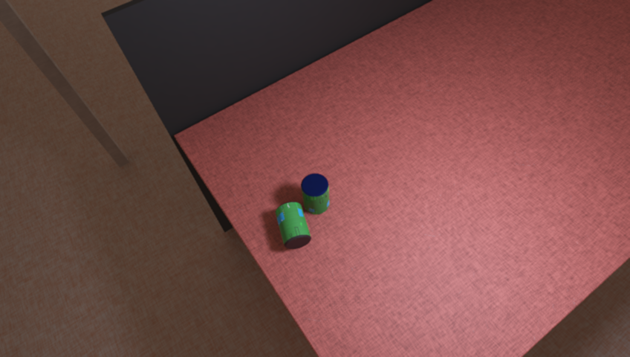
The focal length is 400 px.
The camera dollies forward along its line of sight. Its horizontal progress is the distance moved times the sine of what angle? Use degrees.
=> 33 deg
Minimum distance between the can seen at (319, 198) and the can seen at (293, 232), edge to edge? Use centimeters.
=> 1.1cm
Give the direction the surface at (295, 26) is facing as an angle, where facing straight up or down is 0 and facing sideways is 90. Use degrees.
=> 90 deg
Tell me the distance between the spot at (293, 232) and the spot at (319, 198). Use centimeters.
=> 11.3cm
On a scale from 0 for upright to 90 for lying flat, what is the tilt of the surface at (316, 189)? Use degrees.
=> 90 deg
